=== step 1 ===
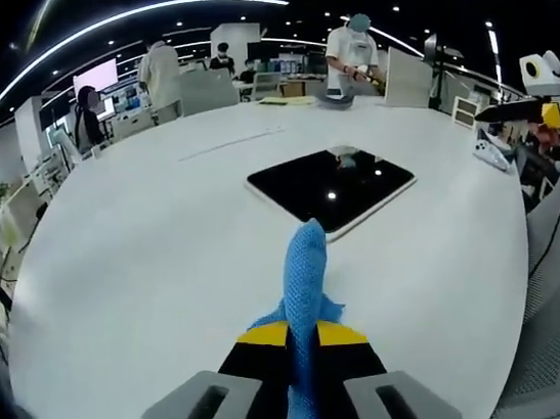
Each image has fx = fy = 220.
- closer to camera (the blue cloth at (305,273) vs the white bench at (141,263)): blue cloth
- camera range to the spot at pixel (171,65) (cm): 161.2
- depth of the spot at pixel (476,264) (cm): 16.0
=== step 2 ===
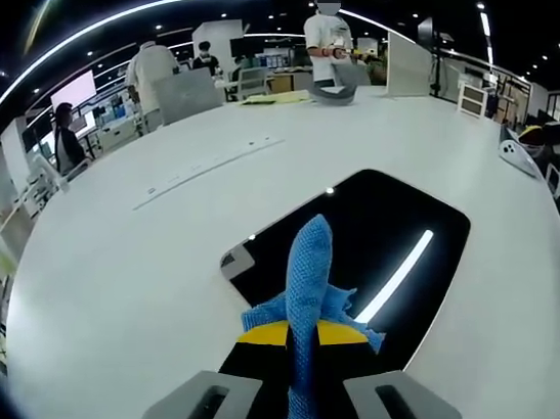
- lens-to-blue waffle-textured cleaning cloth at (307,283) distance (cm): 10.9
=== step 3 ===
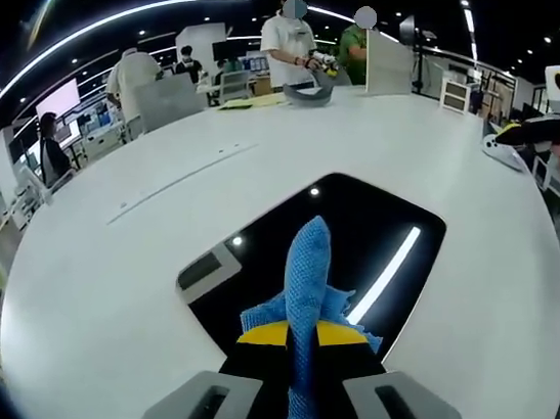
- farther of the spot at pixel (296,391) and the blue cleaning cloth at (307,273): blue cleaning cloth at (307,273)
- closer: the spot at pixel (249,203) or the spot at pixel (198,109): spot at pixel (249,203)
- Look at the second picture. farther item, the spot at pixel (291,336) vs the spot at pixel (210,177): spot at pixel (210,177)
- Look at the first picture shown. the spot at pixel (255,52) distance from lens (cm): 322.6
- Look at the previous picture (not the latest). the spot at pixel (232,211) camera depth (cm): 23.4
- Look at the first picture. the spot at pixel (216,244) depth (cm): 21.3
